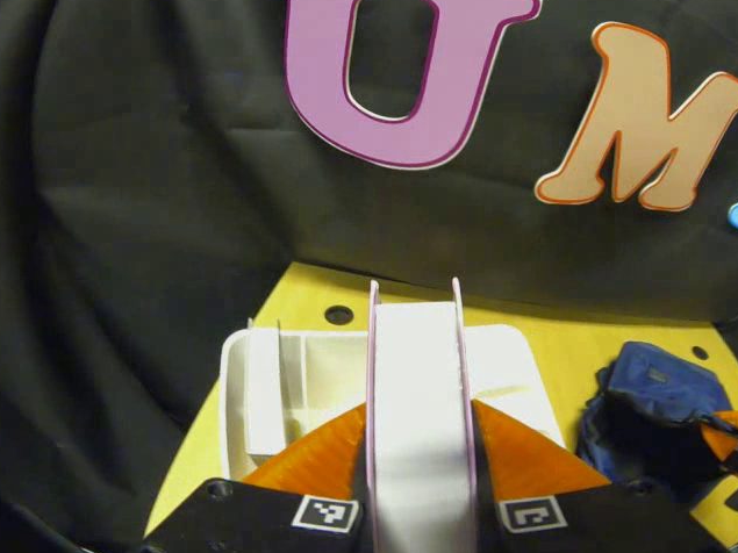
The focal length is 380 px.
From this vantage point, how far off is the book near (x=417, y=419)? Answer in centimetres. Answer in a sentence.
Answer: It's about 11.4 cm away.
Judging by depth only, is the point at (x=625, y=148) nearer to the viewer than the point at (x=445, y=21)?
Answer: No
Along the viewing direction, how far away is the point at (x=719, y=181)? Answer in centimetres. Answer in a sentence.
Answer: The camera is 40.3 cm from the point at (x=719, y=181).
